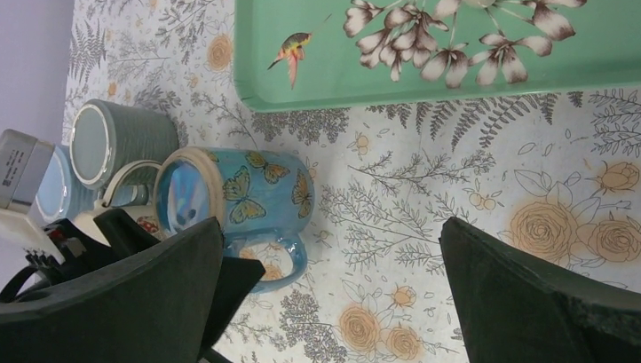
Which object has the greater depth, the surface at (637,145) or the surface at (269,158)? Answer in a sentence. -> The surface at (269,158) lies farther out.
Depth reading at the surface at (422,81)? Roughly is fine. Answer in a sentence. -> The surface at (422,81) sits about 12 in away.
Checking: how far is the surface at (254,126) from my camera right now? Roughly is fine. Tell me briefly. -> 16 in, roughly.
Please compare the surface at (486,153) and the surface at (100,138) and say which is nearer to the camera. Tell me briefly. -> Closer: the surface at (486,153)
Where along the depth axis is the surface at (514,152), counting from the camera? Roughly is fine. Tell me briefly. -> Estimated at 10 in.
